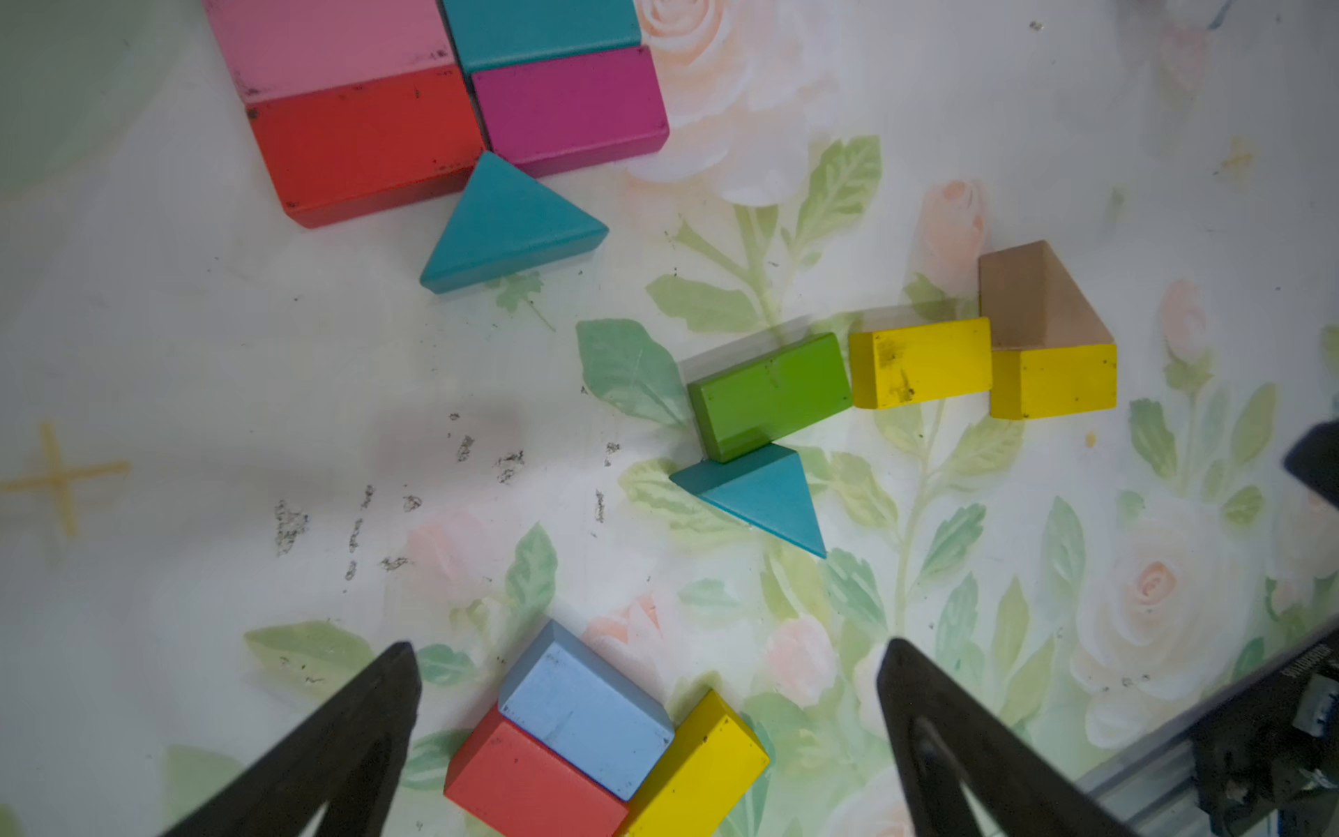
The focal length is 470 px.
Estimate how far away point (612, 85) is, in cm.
15.9
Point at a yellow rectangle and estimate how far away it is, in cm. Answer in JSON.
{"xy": [913, 364], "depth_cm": 19.4}
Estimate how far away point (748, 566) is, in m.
0.20
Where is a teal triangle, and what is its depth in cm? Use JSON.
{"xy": [513, 228], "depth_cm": 14.0}
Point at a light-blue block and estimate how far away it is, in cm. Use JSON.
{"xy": [569, 699], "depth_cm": 16.6}
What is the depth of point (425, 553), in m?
0.16
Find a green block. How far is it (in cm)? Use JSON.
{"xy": [778, 393], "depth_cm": 18.0}
